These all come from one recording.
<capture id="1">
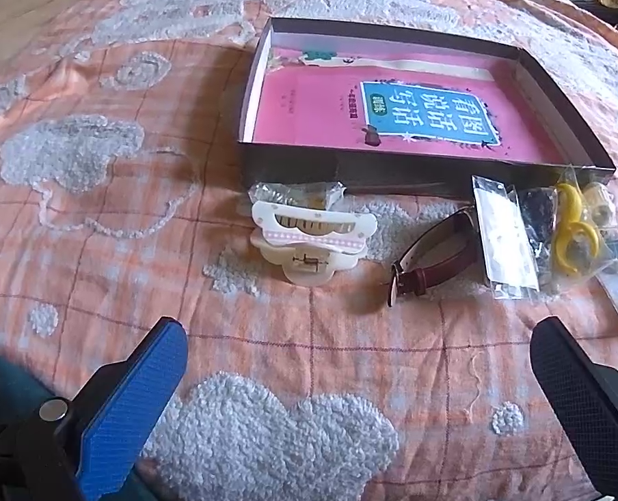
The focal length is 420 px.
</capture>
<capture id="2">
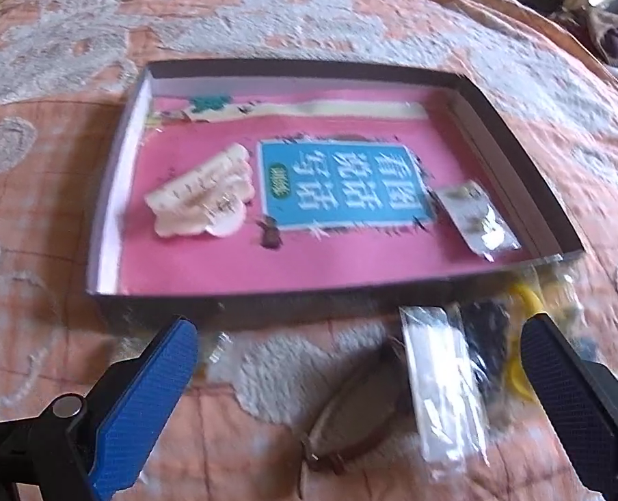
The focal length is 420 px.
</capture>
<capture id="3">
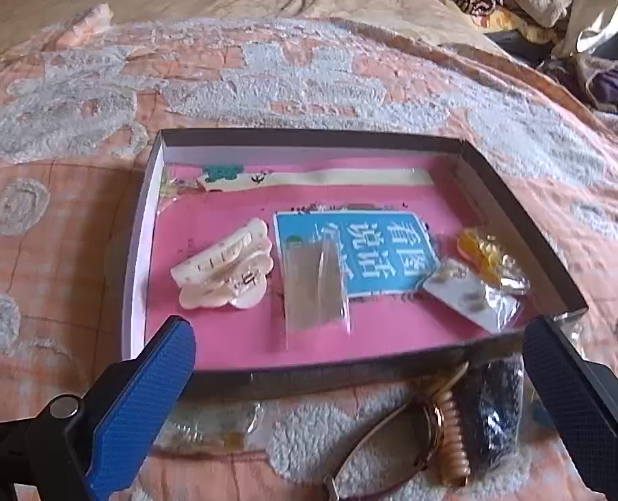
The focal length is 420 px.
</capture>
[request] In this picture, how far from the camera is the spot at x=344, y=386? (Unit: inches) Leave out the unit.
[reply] 9
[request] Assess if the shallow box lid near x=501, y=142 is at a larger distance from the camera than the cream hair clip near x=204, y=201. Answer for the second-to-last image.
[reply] Yes
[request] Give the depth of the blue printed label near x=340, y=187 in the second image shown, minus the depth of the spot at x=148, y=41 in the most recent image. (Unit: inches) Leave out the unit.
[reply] -12
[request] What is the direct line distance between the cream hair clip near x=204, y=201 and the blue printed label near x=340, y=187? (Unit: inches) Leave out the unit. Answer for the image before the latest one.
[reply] 4
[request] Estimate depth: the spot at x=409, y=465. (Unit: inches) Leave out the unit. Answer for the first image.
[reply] 8
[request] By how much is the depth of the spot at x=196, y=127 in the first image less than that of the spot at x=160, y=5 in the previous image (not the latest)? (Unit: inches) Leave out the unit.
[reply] 6
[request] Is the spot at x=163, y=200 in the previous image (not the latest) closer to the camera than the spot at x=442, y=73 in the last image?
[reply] Yes
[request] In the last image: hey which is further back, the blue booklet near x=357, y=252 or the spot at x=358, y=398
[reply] blue booklet near x=357, y=252
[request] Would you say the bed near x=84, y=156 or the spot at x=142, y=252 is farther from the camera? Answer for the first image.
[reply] bed near x=84, y=156
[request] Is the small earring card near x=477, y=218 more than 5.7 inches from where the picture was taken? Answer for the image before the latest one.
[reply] Yes
